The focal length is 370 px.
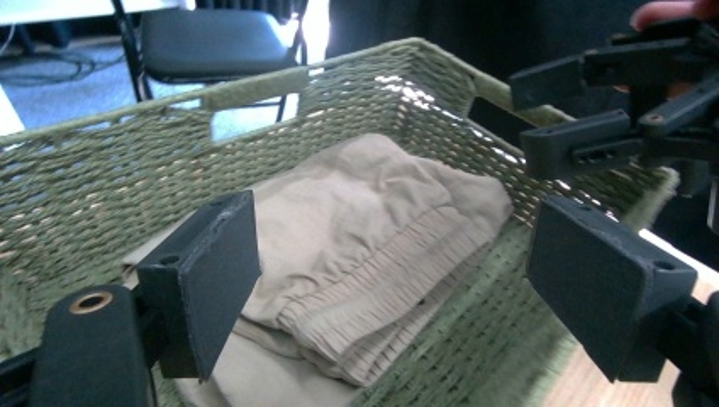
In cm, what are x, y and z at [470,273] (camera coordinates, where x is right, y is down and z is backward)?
(9.6, 6.1, -31.9)

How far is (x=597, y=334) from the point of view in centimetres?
7.4

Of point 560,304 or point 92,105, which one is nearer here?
point 560,304

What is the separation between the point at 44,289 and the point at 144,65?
756 mm

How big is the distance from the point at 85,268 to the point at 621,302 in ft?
1.046

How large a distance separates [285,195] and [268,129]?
0.058 meters

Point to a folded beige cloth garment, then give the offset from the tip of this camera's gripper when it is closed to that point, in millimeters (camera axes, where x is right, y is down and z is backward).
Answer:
(373,246), offset (2, 28, -191)

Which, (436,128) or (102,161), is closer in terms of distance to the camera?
(102,161)

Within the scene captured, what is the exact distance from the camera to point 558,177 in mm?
161

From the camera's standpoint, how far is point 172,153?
261 millimetres

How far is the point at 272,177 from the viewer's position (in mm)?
343

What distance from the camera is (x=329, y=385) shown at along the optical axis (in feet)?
0.777

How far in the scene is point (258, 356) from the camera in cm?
24.2

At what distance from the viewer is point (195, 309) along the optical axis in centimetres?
6.7

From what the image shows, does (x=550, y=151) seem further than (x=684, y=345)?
Yes

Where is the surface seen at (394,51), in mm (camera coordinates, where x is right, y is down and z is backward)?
(34, -150, -362)

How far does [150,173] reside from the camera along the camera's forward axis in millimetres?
259

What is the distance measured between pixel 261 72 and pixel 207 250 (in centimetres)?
97.1
